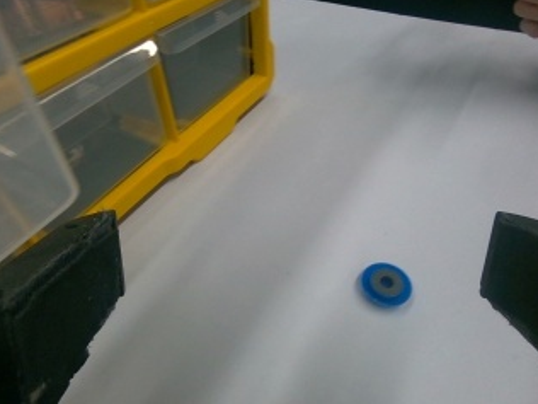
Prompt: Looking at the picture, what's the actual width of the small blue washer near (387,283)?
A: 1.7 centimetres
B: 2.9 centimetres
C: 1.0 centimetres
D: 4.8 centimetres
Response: B: 2.9 centimetres

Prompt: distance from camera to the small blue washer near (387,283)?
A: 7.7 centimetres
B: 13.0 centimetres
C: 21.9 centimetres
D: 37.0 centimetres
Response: C: 21.9 centimetres

